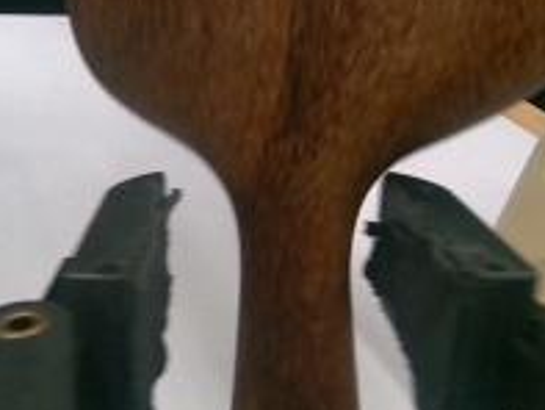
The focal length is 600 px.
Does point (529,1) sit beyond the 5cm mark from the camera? yes
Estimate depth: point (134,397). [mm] 77
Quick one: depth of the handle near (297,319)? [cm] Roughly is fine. 9
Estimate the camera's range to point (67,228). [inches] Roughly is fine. 11
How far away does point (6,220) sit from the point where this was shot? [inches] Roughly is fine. 11
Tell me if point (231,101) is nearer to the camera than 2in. no
